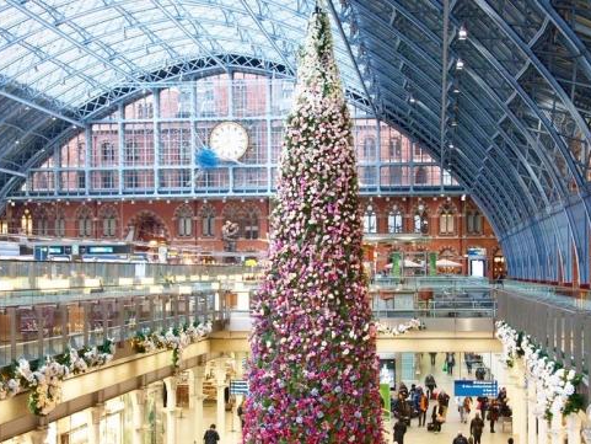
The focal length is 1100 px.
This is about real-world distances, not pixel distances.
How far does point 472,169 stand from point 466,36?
37316 millimetres

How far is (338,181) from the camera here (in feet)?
55.1

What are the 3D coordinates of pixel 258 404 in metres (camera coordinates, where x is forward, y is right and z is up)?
(16.87, -0.57, -2.79)

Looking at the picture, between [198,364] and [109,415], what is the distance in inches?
282

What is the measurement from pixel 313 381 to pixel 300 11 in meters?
50.4

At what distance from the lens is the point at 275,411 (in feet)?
54.6

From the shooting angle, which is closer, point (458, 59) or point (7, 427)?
point (7, 427)

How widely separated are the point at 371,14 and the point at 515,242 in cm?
3573

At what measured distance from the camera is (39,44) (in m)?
71.0

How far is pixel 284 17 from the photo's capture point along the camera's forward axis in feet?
231

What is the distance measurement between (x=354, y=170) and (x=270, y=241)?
1717 millimetres

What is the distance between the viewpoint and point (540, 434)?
1065 inches

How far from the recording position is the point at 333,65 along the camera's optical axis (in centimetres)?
1751

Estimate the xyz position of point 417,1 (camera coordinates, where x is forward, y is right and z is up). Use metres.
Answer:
(37.94, 4.17, 7.55)

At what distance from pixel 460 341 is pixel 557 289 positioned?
15.1 m

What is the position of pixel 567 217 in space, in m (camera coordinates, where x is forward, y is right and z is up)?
(45.59, 11.14, 0.20)

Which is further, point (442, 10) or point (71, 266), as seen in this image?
point (442, 10)

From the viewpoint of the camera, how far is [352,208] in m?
17.0

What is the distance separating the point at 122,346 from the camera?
25.3 metres

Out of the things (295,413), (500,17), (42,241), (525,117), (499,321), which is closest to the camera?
(295,413)

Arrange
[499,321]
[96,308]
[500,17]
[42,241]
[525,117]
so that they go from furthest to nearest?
[42,241], [525,117], [499,321], [500,17], [96,308]

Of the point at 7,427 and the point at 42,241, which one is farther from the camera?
the point at 42,241

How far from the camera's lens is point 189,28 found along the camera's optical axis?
3070 inches
